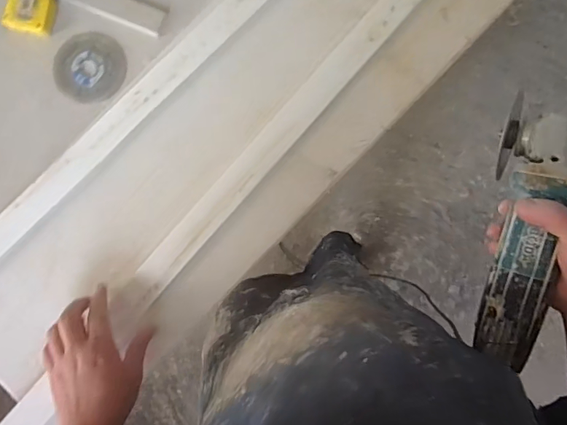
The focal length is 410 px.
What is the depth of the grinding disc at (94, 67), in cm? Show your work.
Edges: (52, 67), (127, 67)
True span ≈ 9.8 cm
Apparent span = 127 − 52 = 75 px
Depth = focal length × true span / apparent span = 410 × 9.8 / 75 = 53.6 cm
